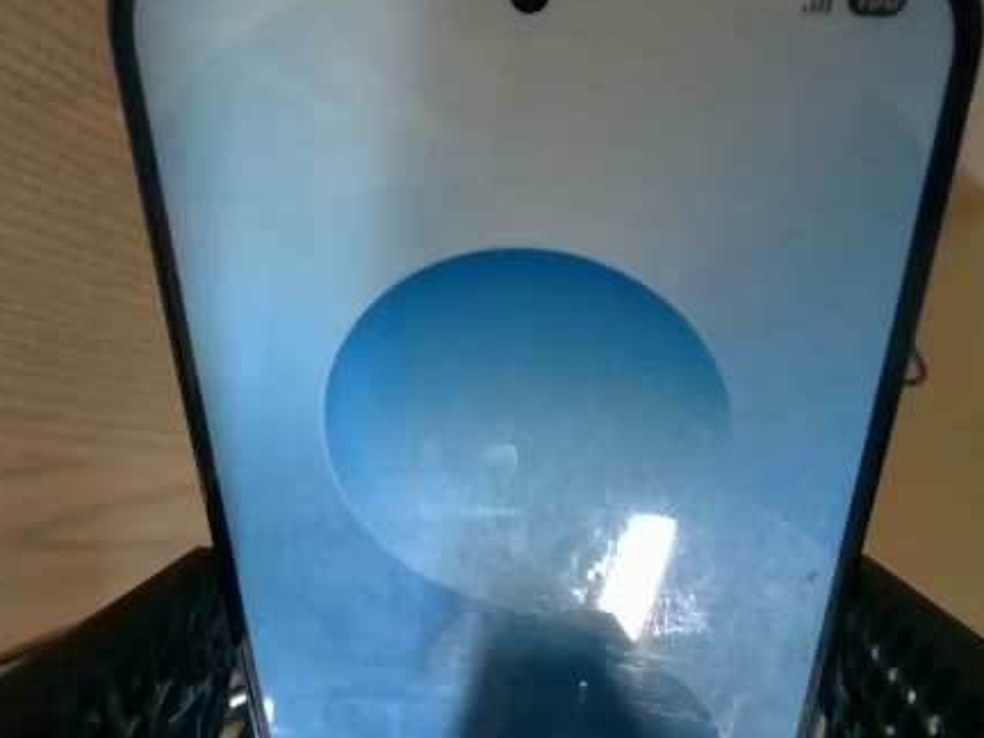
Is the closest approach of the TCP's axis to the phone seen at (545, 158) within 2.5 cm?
nope
